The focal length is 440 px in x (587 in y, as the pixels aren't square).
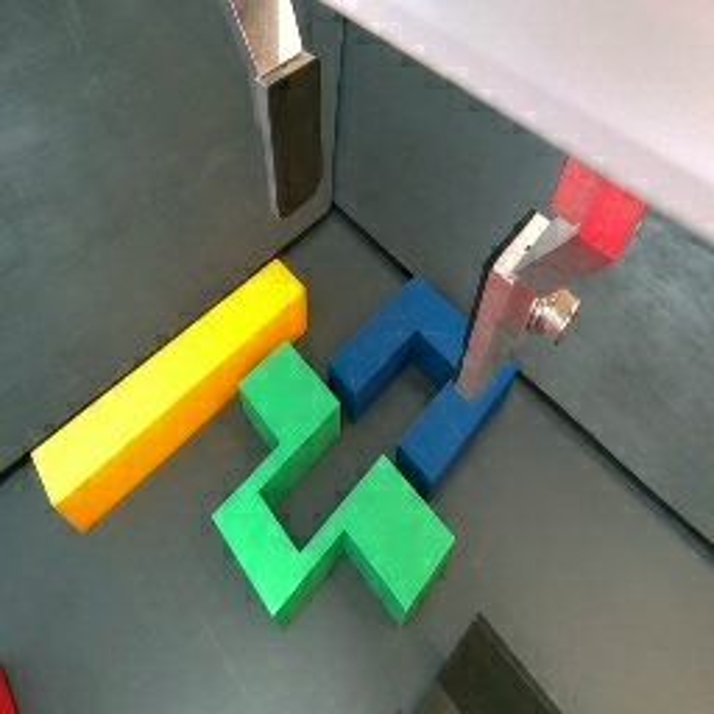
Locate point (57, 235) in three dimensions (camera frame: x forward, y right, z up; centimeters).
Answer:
(31.3, -21.1, 6.8)

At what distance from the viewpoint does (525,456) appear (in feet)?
1.050

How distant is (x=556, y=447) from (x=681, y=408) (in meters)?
0.081

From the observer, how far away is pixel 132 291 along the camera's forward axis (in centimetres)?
34.2

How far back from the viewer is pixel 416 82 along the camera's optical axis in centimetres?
39.2

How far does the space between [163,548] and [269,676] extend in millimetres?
95

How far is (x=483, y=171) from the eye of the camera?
1.186 feet

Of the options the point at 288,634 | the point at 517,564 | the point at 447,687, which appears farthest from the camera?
the point at 517,564

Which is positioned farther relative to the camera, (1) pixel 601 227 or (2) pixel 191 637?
(2) pixel 191 637

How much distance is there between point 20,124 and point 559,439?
0.419 metres

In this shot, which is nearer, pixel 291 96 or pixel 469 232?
pixel 291 96

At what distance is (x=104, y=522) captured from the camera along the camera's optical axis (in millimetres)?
294

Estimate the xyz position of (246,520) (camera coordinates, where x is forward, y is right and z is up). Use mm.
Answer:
(265, -62, -73)

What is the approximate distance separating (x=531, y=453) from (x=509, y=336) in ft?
0.752

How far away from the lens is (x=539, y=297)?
105 mm

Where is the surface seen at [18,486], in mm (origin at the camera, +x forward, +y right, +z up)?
(305, -233, -67)

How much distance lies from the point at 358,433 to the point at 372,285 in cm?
11.6

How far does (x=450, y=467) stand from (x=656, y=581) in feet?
0.462

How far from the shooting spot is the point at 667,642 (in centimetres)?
26.2

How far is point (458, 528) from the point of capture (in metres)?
0.295

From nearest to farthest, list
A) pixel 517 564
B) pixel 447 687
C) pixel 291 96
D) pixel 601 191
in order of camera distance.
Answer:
pixel 601 191 < pixel 291 96 < pixel 447 687 < pixel 517 564

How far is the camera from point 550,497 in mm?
305

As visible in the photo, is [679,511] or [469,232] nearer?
[679,511]
